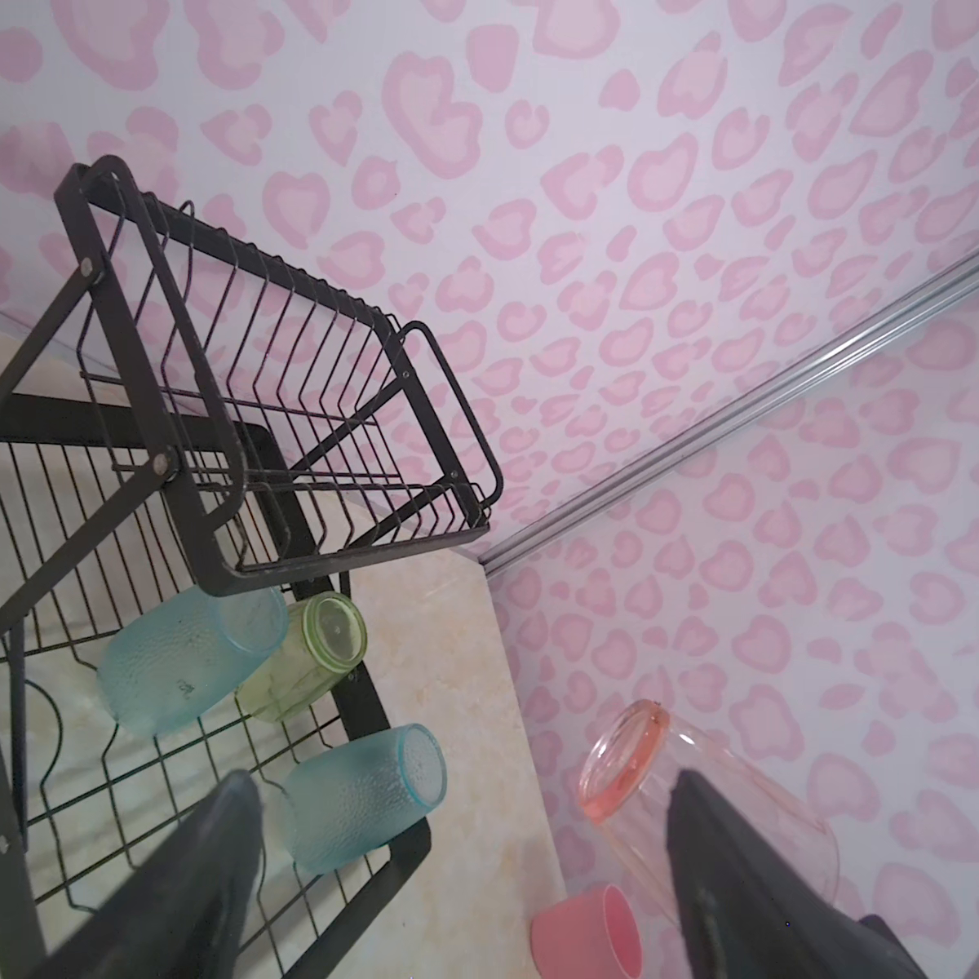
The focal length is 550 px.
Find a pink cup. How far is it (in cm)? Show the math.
Location: (586, 943)
Endpoints: (530, 931), (638, 931)
Apparent size = 638 - 530 = 108 px
Real size ≈ 12.0 cm
Distance from the camera = focal length * real size / apparent size = 550 * 12.0 / 108 = 61.1 cm
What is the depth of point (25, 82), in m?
0.38
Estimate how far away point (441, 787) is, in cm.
42.2
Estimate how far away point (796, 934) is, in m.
0.06
